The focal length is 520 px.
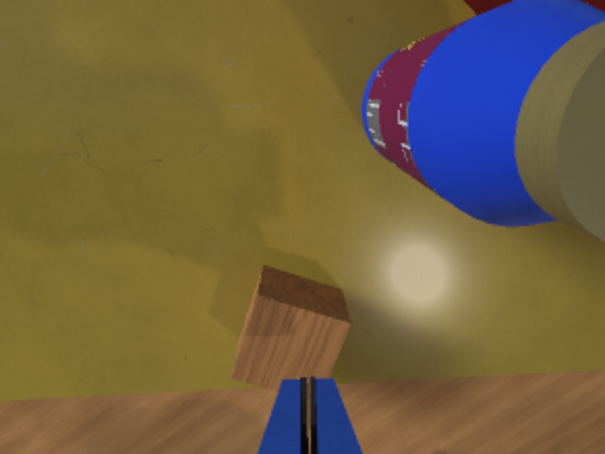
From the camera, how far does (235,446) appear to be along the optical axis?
237 mm

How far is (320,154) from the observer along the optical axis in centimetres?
20.5

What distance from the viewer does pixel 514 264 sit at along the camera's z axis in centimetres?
21.7

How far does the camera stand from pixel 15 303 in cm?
21.7

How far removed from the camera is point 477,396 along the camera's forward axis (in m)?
0.233

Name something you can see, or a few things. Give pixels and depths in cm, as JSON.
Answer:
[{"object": "bottle", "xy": [593, 119], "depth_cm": 6.5}, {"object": "block", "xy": [291, 330], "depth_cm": 18.4}]
